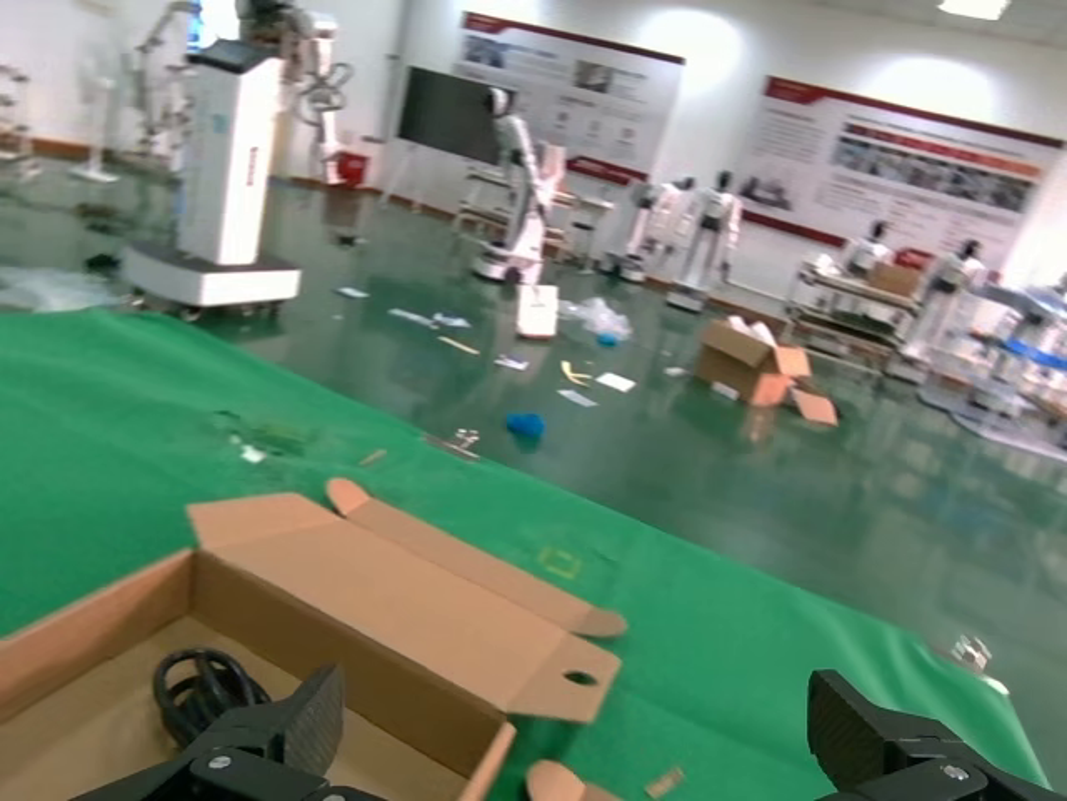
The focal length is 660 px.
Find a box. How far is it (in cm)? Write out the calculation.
Position in the image: (739, 362)
Endpoints: (703, 351), (791, 382)
Span in the image = sqrt((791 - 703)^2 + (382 - 351)^2) = 93 px
Real span ≈ 60.0 cm
Depth = focal length * real span / span in the image = 660 * 60.0 / 93 = 425.8 cm
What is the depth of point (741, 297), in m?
6.767
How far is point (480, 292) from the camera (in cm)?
518.3
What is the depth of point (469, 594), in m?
0.542
